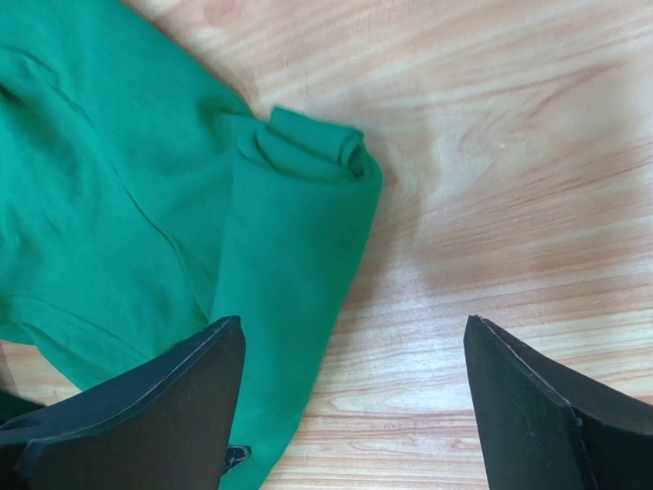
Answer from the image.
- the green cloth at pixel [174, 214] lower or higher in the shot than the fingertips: higher
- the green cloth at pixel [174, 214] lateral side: left
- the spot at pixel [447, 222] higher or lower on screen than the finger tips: higher
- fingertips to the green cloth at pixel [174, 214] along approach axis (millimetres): 95
